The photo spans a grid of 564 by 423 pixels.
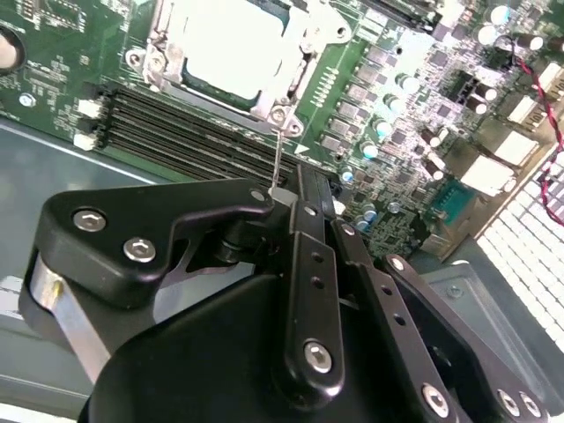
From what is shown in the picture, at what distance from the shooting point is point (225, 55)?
177 millimetres

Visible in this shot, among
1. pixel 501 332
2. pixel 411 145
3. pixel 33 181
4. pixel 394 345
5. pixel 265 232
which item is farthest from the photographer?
pixel 411 145

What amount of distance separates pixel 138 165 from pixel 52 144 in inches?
1.98

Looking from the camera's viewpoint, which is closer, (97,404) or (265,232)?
(97,404)

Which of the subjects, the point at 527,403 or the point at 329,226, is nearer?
the point at 527,403

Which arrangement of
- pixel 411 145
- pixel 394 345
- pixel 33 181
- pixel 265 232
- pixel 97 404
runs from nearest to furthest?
1. pixel 97 404
2. pixel 394 345
3. pixel 265 232
4. pixel 33 181
5. pixel 411 145

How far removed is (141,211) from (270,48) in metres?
0.126

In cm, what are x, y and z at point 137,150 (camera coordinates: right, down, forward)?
(-8.6, -3.5, 21.0)

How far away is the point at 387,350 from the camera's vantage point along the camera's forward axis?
7.6cm

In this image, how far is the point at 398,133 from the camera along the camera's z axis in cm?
20.4

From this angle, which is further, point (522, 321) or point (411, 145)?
point (411, 145)

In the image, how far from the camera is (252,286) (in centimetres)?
8.5

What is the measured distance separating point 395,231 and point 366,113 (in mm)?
88

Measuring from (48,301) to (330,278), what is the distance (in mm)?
65

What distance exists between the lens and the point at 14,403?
0.099 m

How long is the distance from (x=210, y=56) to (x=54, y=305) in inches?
5.59

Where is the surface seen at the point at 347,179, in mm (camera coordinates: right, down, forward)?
(40, -18, 212)

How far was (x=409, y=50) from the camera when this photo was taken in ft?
0.597

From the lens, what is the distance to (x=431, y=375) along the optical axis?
72 mm

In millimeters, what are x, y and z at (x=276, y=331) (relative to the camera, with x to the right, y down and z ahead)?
(-1, 26, 73)

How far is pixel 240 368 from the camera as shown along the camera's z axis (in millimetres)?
64

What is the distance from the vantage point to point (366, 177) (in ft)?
0.719
